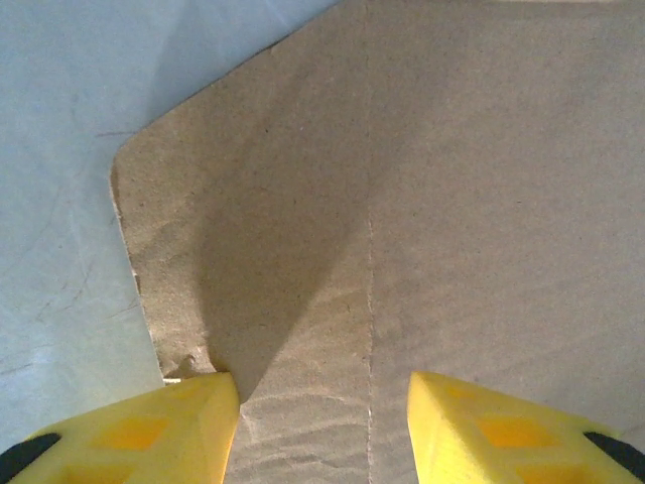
Input: The cardboard at pixel (454,202) is the target. How far do I shift sideways and vertically to align?
(a) left 32mm and up 40mm
(b) left 32mm and down 40mm
(c) right 32mm and up 40mm
(d) right 32mm and down 40mm
Output: (c)
Input: how much further forward from the fingertips to the cardboard at pixel (454,202)
(a) 22mm
(b) 11mm
Output: (a)
